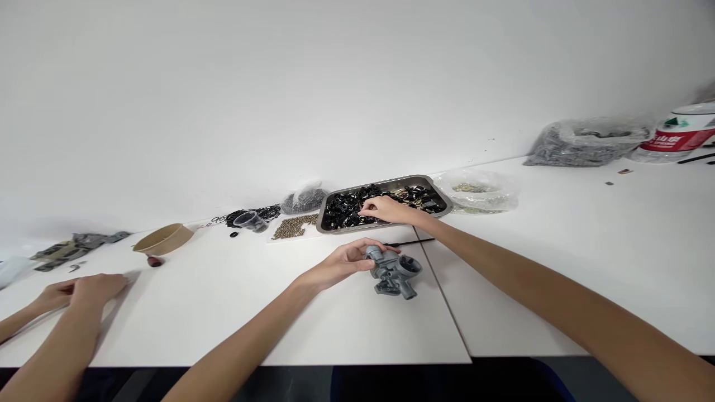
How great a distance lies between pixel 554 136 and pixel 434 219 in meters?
0.445

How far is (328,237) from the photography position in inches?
17.28

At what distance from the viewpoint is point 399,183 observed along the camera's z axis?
0.542 m

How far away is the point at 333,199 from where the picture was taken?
517 millimetres

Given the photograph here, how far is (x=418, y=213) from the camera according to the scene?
32.0cm

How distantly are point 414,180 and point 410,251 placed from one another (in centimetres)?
27.9

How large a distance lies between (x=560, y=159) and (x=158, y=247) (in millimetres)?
1233

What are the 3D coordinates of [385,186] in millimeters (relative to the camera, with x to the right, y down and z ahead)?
(92, -55, 548)

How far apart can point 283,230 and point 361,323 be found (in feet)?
1.155

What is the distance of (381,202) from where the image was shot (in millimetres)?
357

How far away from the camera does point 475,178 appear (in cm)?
42.4

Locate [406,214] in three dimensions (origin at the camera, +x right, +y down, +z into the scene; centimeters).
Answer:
(9.3, 3.6, 32.3)

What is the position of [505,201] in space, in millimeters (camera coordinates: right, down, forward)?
(287, 4, 333)

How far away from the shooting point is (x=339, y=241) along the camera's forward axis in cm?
42.5

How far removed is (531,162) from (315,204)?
2.025ft

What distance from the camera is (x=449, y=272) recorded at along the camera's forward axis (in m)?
0.285

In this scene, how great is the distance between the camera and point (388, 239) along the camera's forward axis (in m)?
0.365
